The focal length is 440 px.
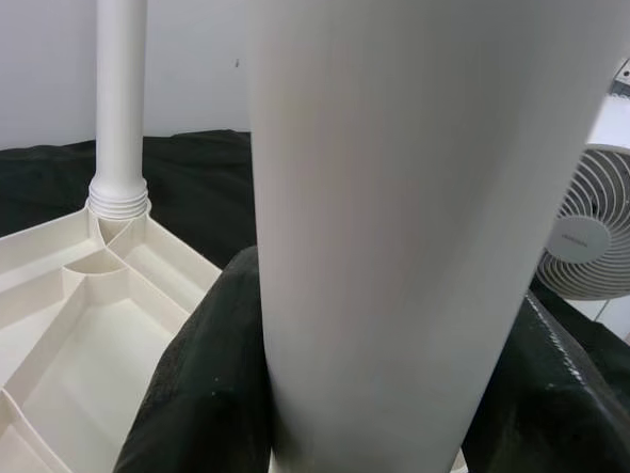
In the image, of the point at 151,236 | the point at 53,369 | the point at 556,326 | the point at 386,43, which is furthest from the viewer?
the point at 151,236

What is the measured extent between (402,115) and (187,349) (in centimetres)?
4.3

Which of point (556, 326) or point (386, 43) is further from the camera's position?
point (556, 326)

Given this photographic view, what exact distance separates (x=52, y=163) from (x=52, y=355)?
0.848ft

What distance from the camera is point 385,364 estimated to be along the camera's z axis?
2.10 inches

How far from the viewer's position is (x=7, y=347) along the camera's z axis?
0.29 metres

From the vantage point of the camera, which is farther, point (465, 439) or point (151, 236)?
point (151, 236)

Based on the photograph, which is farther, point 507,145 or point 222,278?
point 222,278

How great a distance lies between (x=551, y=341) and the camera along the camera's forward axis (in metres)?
0.06

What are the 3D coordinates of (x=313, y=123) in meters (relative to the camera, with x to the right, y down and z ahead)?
(0.000, -0.013, 0.049)

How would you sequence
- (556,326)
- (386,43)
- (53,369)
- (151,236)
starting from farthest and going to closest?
(151,236) > (53,369) > (556,326) > (386,43)

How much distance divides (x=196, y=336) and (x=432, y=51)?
1.89 inches

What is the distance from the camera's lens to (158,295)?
1.120 feet

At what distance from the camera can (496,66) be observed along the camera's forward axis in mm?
42

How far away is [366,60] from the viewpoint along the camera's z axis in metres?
0.04

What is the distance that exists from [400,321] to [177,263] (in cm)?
36.6

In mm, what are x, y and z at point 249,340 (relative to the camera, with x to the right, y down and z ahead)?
(-9, 15, 62)

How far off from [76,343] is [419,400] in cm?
31.9

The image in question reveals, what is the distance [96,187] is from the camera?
0.37 meters

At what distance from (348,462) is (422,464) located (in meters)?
0.01

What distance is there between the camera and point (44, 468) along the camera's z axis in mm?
248

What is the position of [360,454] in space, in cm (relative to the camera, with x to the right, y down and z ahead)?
(0.6, 3.0, 6.0)

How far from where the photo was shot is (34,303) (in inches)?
12.55
